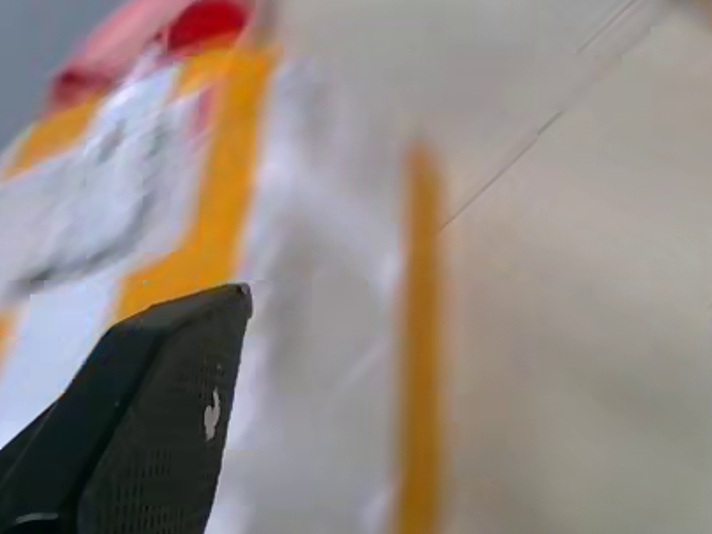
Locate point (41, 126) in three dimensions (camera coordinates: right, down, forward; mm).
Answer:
(-136, -61, 317)

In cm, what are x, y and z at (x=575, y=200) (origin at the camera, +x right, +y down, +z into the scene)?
(8.6, -2.6, 26.7)

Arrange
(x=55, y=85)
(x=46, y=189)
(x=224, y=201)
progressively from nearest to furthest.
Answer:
(x=224, y=201), (x=46, y=189), (x=55, y=85)

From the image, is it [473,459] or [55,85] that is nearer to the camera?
[473,459]

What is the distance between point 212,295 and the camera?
9.6cm

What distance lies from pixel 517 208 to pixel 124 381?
0.230 m

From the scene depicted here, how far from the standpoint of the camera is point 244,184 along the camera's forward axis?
0.218 meters

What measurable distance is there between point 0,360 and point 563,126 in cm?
22.7

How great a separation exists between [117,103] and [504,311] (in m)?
0.173

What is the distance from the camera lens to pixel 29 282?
0.818 ft

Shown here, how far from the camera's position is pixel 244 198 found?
21.4 cm

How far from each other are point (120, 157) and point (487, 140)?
0.152 meters

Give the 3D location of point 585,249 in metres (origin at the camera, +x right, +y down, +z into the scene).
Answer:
(0.085, -0.006, 0.252)

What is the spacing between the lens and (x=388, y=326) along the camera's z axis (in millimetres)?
246

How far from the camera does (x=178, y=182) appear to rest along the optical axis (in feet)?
0.769

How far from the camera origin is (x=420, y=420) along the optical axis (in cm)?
24.5

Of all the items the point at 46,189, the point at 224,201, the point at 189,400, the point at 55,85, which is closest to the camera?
the point at 189,400

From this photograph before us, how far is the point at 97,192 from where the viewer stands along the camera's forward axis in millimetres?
257

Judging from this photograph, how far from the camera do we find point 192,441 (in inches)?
3.21

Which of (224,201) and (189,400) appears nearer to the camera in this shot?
(189,400)

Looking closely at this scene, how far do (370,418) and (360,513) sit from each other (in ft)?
0.097

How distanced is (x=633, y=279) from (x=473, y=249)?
0.068 m
